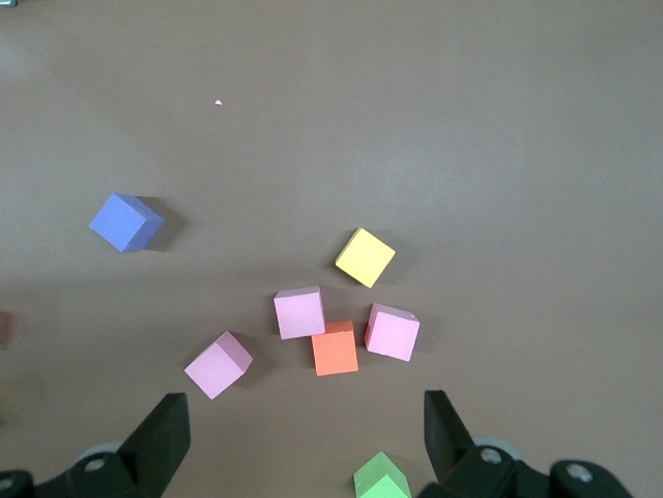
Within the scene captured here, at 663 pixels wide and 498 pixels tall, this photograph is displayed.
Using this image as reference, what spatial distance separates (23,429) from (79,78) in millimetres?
558

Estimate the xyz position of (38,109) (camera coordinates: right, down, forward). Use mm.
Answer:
(-444, -212, 598)

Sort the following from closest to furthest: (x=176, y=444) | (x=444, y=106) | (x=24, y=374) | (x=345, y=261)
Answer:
(x=176, y=444) → (x=345, y=261) → (x=444, y=106) → (x=24, y=374)

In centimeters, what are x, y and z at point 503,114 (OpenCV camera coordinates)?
(25.3, -20.2, 59.3)

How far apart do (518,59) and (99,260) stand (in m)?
0.70

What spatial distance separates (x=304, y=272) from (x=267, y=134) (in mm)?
214

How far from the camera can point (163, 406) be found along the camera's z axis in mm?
133

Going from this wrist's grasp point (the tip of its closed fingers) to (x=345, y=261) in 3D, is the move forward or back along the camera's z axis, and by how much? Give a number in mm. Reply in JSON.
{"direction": "forward", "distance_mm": 392}

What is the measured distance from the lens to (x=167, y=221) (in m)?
0.61

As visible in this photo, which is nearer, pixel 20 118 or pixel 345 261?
pixel 345 261

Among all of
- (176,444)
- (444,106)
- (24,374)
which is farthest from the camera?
(24,374)

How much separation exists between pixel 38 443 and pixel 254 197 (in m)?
0.53

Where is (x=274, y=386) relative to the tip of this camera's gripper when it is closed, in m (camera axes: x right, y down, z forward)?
(-0.084, 0.155, 0.469)

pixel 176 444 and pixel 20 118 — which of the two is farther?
pixel 20 118

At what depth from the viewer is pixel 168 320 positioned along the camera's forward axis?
2.047 ft

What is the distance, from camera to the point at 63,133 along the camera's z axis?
0.60 meters

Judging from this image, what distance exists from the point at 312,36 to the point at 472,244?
39.1 cm

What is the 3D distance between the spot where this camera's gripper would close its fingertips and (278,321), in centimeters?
46.8

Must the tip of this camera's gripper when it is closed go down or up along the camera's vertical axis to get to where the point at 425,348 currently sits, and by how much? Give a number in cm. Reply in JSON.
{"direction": "down", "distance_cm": 9.2}

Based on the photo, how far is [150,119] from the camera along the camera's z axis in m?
0.60

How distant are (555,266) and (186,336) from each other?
581 millimetres

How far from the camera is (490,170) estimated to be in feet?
1.97

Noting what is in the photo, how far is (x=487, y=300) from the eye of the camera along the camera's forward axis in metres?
0.62

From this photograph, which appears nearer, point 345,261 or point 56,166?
point 345,261

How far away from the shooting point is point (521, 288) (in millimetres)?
615

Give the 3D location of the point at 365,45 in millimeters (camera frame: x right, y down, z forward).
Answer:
(46, -302, 587)

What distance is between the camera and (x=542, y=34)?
1.912 feet
